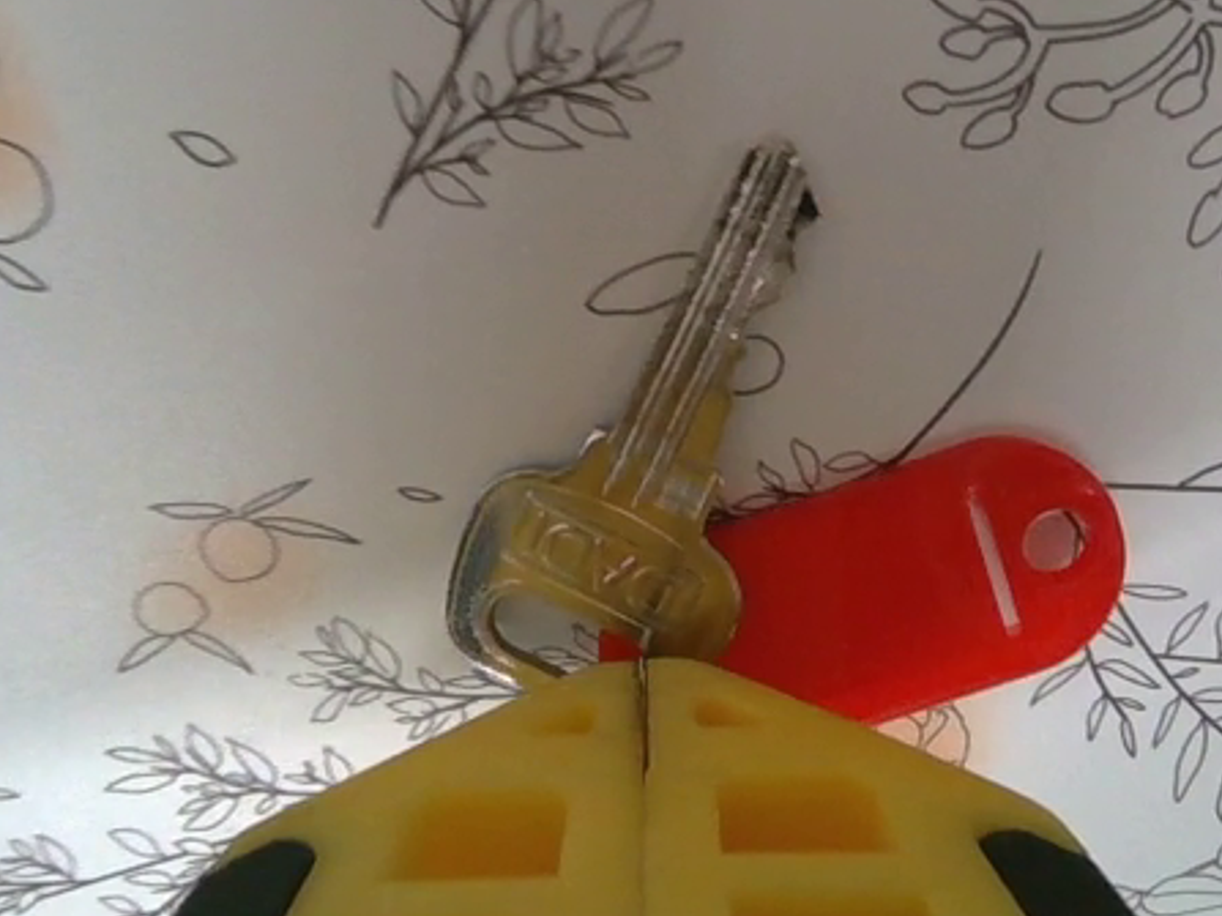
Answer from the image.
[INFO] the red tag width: 2.3 centimetres
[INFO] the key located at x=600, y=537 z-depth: 9.2 centimetres
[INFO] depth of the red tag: 9.6 centimetres
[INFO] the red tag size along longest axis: 3.8 centimetres
